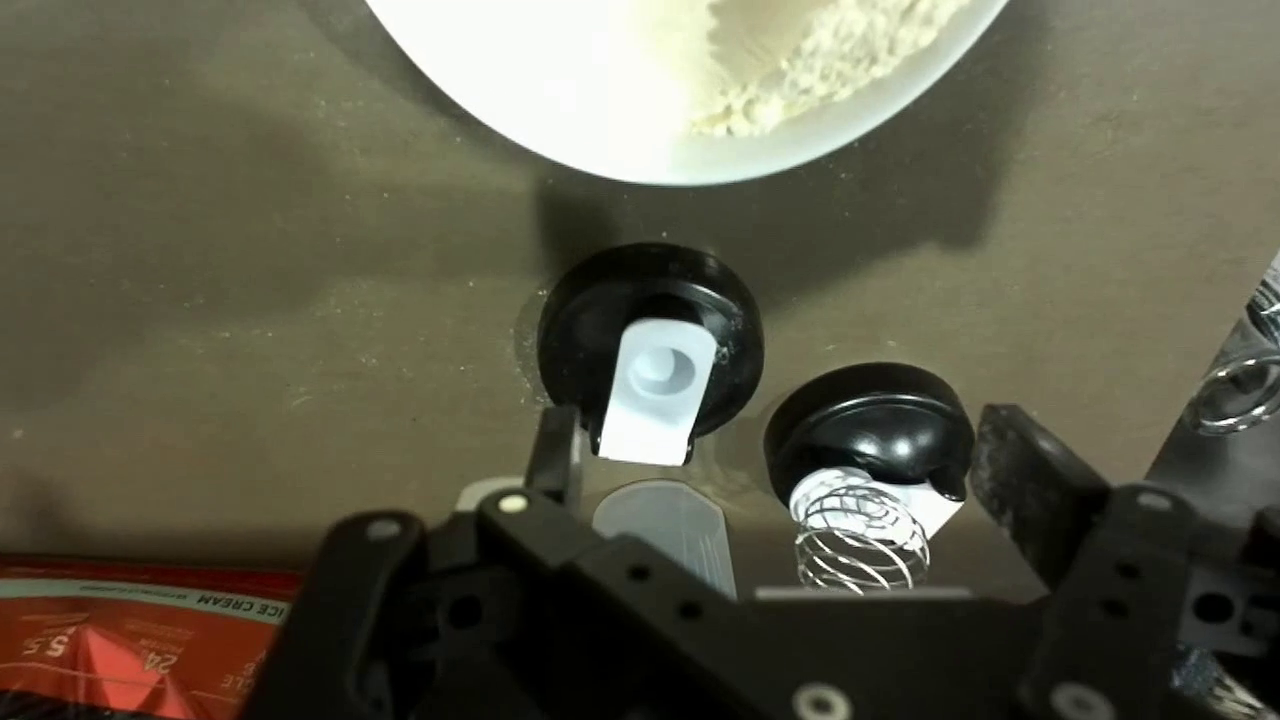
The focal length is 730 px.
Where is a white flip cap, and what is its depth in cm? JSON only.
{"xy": [664, 346], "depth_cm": 26.9}
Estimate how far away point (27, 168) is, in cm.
26.8
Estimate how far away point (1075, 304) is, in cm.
31.1
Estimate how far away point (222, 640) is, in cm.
36.5
